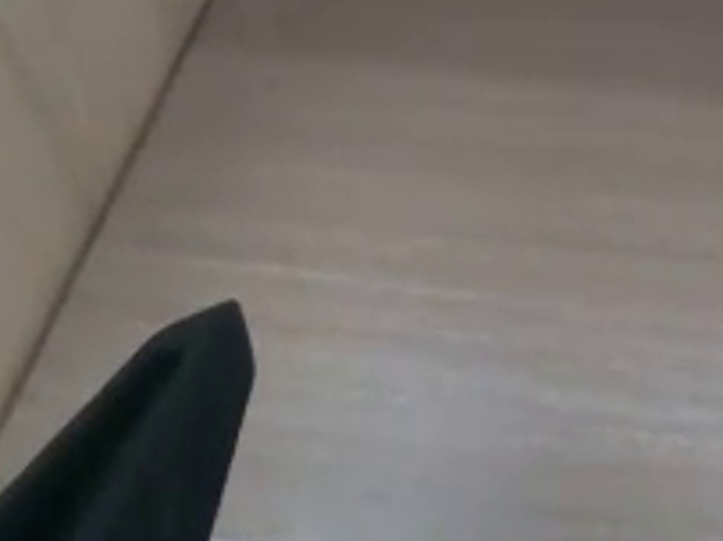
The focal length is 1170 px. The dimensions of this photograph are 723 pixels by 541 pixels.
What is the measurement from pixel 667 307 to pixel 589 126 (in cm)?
11.1

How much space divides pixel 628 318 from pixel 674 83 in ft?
0.47

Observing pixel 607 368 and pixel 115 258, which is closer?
pixel 607 368

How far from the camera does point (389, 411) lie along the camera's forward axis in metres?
0.47

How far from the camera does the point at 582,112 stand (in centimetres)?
56.6

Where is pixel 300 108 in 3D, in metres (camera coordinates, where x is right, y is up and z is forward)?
(-0.028, 0.074, 0.588)

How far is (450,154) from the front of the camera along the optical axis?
558 millimetres

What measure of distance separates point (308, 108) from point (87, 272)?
0.421ft

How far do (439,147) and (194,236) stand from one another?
0.383 ft

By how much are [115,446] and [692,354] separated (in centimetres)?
39.4

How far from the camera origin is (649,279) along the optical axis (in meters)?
0.50

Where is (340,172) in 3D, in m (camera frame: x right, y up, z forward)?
(-0.009, 0.043, 0.560)

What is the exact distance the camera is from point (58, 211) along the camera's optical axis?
0.53 meters

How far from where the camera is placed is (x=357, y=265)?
0.52 meters

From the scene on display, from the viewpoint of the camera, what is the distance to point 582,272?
1.660ft

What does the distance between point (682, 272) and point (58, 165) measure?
0.859 feet

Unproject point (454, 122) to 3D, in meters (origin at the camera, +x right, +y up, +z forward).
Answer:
(0.043, 0.068, 0.570)

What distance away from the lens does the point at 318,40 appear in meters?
0.62

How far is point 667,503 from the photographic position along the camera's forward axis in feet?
1.42
